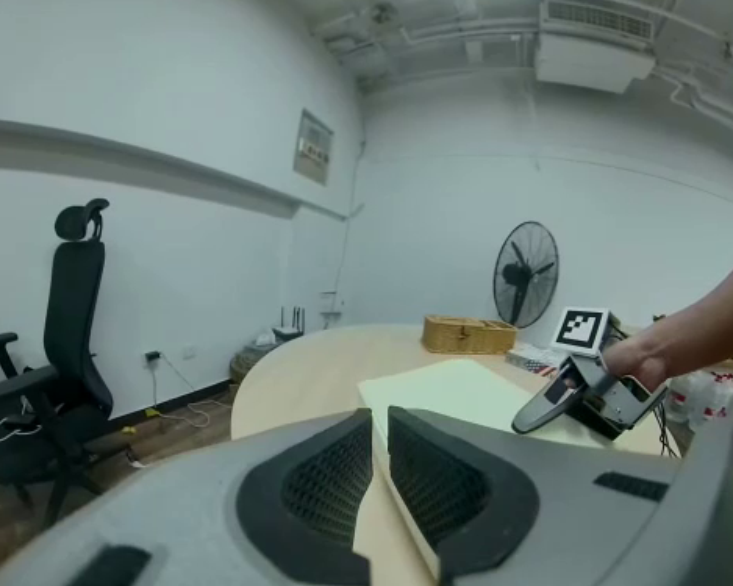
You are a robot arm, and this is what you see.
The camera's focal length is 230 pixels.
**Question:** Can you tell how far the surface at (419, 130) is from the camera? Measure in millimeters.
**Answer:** It's 2037 mm away.

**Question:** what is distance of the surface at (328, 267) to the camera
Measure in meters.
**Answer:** Around 2.315 m.

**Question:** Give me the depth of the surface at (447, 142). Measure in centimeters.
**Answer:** Its depth is about 193.9 cm.

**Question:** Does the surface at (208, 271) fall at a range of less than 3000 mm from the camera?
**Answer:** yes

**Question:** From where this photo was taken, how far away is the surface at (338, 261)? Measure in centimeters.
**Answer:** Its depth is about 240.8 cm.

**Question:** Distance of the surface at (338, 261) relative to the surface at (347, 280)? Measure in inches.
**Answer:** Around 8.7 in.

